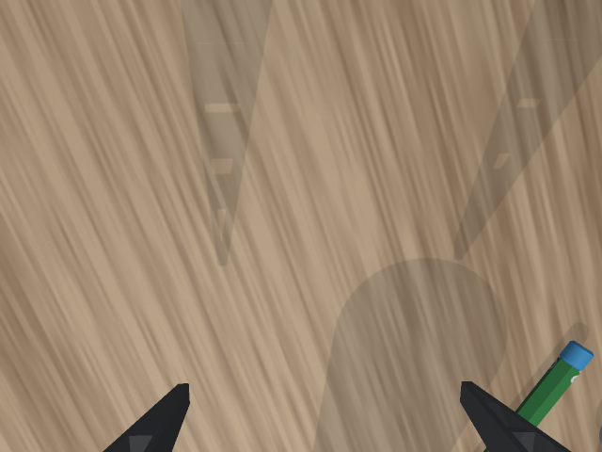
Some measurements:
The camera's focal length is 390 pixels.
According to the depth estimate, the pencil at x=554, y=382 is 17.4 cm from the camera.
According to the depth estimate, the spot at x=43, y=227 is 16.3 cm from the camera.
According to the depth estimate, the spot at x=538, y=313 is 17.7 cm from the camera.
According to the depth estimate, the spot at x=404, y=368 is 18.0 cm from the camera.
